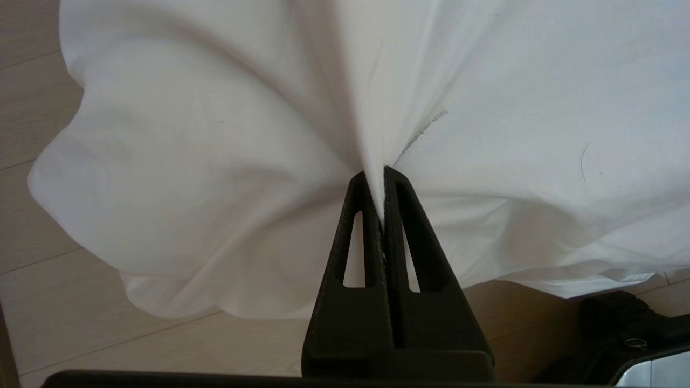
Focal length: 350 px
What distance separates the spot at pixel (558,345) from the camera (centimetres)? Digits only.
61.5
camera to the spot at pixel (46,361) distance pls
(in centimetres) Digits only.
66.1
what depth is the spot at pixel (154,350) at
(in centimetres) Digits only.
65.4
